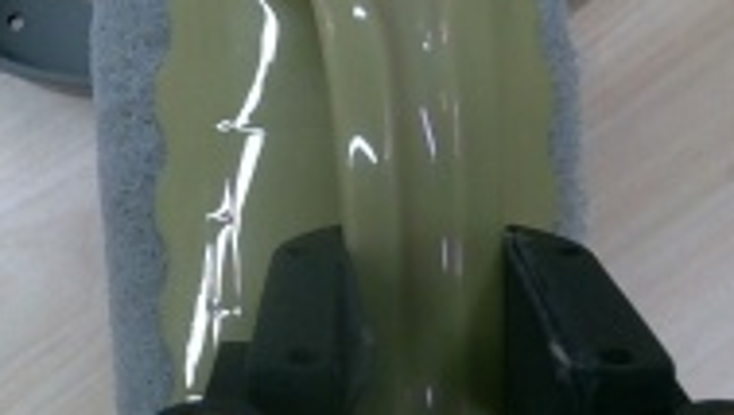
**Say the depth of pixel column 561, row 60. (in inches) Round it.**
Approximately 5 inches.

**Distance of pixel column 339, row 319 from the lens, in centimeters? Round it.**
Approximately 8 centimeters.

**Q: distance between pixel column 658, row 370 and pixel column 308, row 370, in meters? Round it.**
Approximately 0.03 meters.

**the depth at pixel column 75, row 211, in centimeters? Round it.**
Approximately 24 centimeters.

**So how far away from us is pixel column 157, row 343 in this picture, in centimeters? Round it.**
Approximately 12 centimeters.

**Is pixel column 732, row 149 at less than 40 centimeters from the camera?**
Yes.

